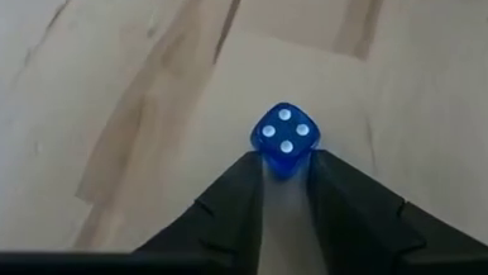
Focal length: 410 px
- depth reading for the small blue die at (285, 137) (cm): 10.1
- the small blue die at (285, 137) width, estimated (cm): 1.5
